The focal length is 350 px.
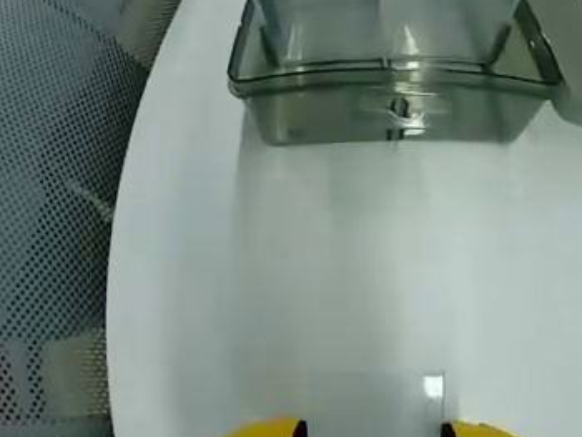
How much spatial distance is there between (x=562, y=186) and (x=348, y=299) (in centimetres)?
10.7

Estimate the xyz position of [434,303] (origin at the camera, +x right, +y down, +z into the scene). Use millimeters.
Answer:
(52, 31, 118)

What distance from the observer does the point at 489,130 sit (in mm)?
123

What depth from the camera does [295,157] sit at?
15.0 cm

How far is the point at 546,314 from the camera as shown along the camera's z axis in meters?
0.106

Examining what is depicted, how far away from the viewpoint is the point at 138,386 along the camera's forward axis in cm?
13.3

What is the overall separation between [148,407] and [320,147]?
5.31 inches

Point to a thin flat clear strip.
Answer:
(433, 417)

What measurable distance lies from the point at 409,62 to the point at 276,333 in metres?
0.137

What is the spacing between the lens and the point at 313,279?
0.430 ft

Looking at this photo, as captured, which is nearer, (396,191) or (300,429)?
(300,429)

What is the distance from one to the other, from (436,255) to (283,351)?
6.8 centimetres

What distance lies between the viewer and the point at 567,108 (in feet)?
0.309

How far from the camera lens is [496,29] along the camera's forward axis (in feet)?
0.409

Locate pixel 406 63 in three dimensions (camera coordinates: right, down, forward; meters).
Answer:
(0.051, -0.077, 0.153)

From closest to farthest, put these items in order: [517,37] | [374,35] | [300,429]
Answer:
[300,429] → [517,37] → [374,35]

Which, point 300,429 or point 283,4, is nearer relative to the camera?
point 300,429

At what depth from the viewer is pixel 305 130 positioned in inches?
5.40
